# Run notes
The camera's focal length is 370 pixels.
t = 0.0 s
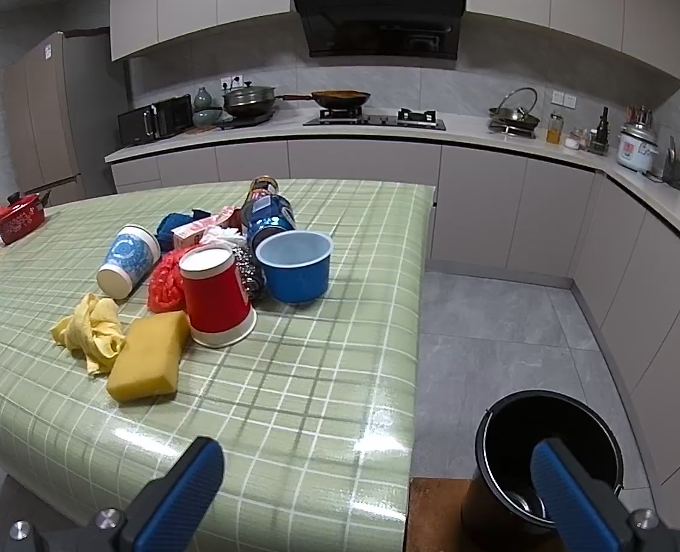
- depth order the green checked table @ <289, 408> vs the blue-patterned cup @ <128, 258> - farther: blue-patterned cup
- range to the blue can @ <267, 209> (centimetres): 47.0
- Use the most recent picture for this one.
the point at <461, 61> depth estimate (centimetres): 185.5
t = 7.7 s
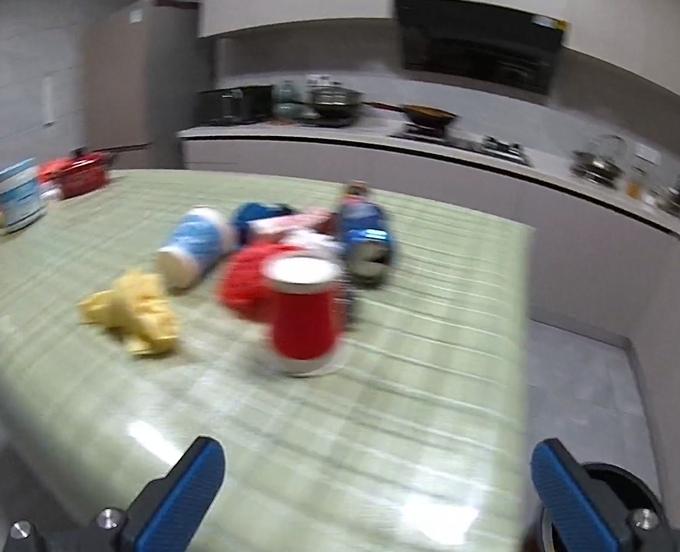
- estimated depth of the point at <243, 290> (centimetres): 34.3
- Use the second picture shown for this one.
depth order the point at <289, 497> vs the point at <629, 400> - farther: point at <629, 400>
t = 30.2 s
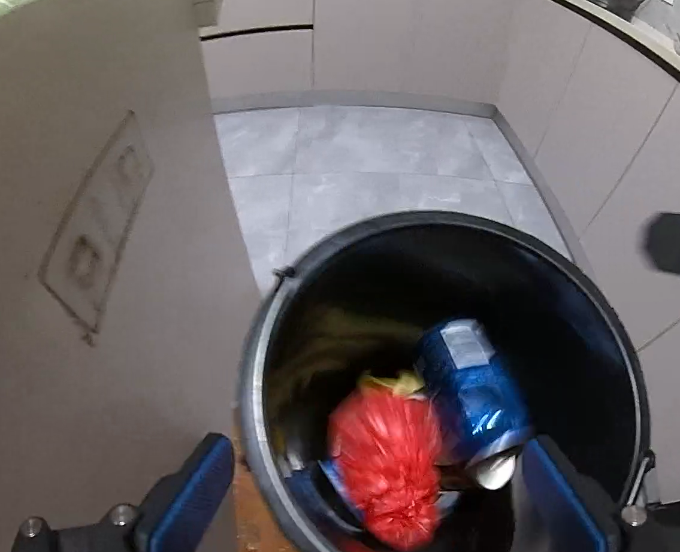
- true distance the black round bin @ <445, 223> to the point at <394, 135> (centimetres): 137.8
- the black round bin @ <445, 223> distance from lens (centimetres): 23.6
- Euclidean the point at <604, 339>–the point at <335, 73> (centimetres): 162.3
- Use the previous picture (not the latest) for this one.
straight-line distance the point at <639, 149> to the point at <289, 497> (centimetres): 245.6
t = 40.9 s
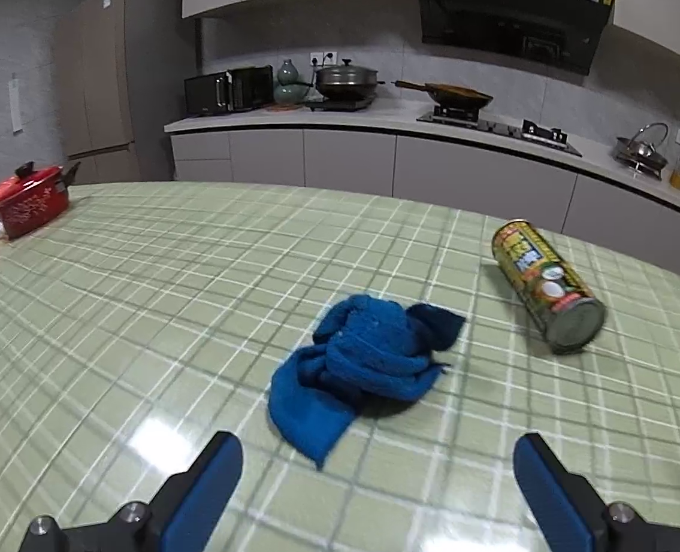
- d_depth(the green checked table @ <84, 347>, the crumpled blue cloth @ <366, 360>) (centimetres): 5.9
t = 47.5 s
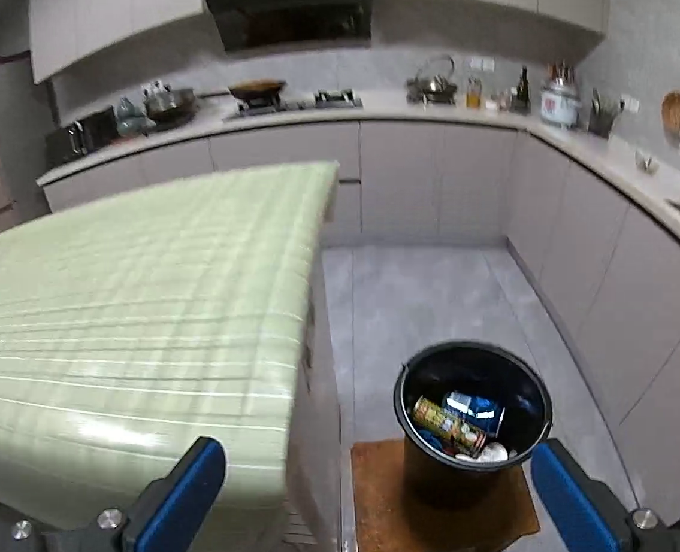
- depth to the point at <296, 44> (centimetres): 192.8
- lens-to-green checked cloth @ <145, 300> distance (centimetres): 40.2
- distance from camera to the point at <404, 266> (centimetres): 197.1
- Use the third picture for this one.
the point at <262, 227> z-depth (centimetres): 116.1
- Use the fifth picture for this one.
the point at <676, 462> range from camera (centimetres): 61.6
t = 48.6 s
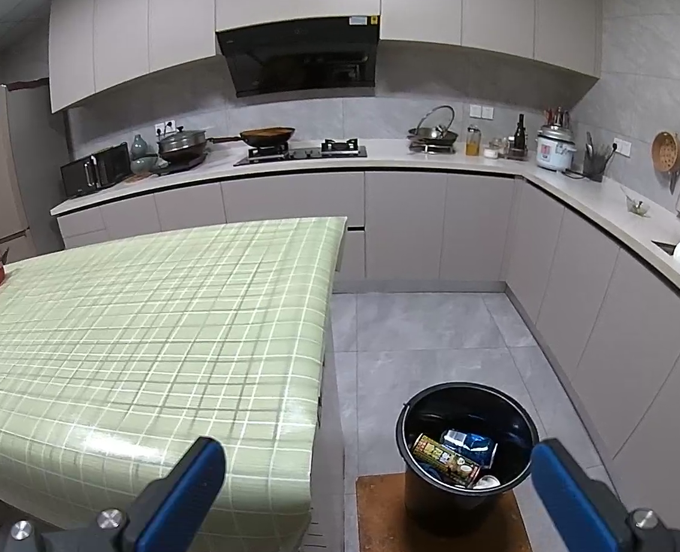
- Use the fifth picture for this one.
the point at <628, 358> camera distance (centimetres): 93.9
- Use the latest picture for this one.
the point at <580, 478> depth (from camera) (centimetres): 7.0
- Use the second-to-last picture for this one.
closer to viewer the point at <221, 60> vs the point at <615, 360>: point at <615, 360>
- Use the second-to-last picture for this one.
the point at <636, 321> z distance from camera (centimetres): 90.7
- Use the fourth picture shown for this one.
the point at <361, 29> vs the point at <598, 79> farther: point at <361, 29>
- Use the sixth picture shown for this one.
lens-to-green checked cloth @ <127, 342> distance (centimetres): 46.3
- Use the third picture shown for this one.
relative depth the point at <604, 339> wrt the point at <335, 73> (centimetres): -129.1
